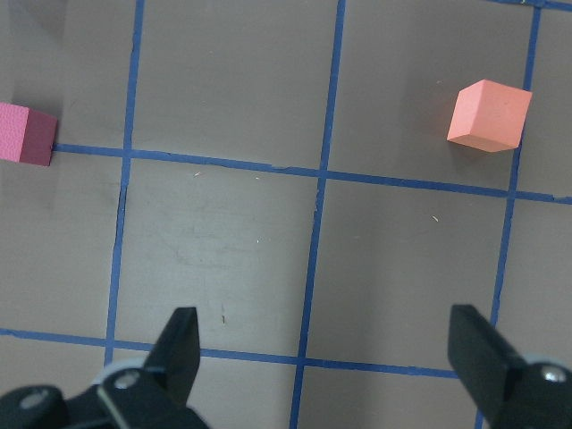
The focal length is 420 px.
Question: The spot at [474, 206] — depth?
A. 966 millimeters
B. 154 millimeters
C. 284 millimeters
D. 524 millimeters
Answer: D

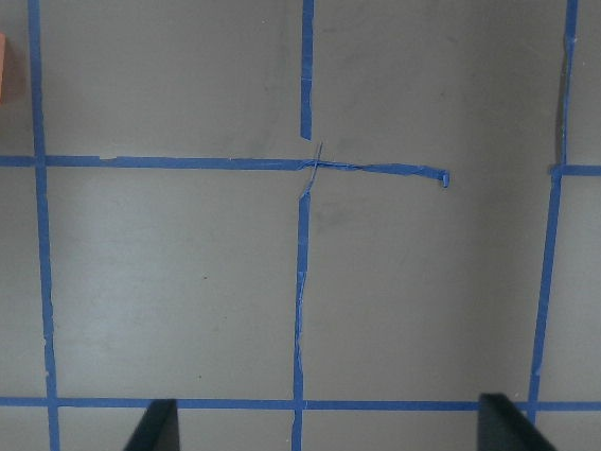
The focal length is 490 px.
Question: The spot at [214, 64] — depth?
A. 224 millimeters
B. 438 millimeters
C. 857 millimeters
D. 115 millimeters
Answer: B

